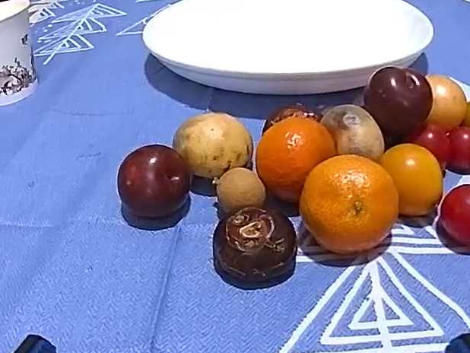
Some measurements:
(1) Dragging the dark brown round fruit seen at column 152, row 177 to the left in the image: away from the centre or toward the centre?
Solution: away from the centre
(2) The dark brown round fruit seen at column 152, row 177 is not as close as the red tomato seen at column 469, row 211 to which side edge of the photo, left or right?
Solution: right
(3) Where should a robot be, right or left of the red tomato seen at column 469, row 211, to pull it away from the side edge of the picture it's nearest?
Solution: left
